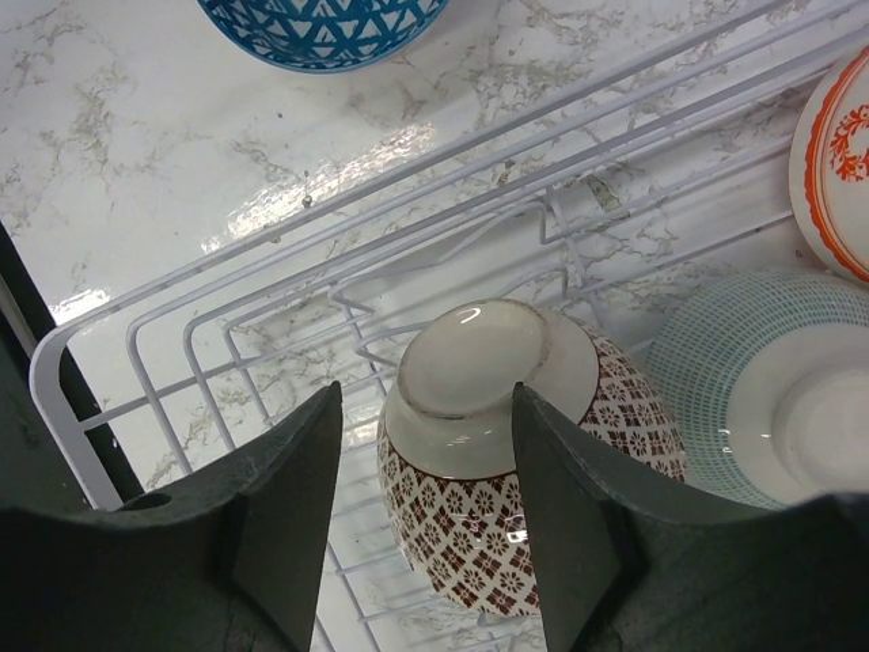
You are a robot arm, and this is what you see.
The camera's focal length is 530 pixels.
How long is a straight line from the fingertips to the blue bowl at (318, 37)?
A: 184 mm B: 362 mm
A

